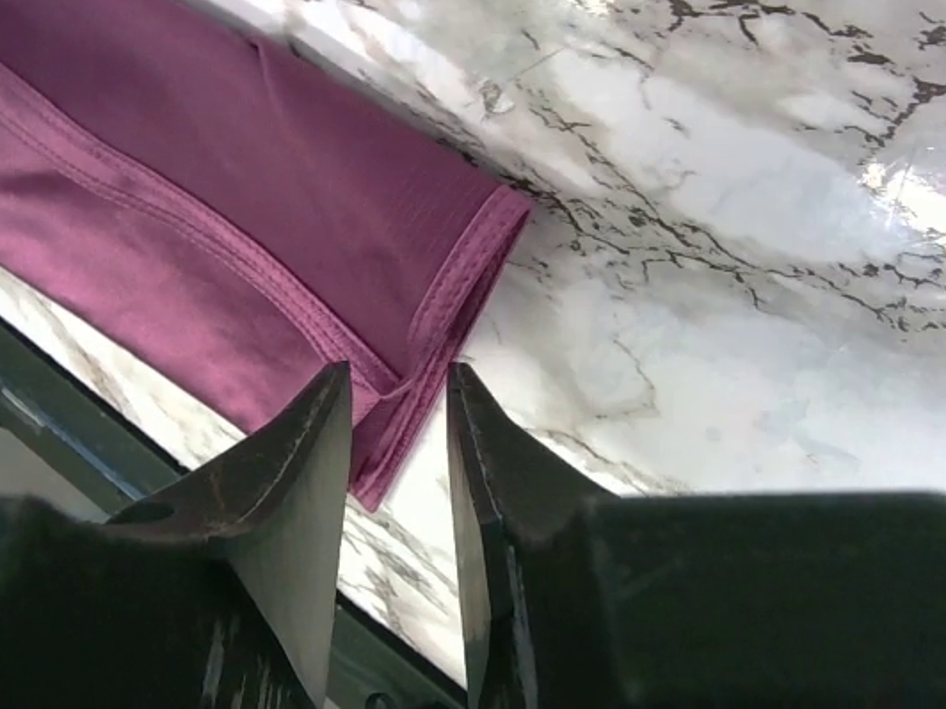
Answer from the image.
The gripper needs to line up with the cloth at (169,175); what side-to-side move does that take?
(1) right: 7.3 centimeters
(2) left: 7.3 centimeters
(2)
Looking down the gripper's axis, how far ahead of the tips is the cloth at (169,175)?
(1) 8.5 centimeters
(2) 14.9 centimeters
(1)
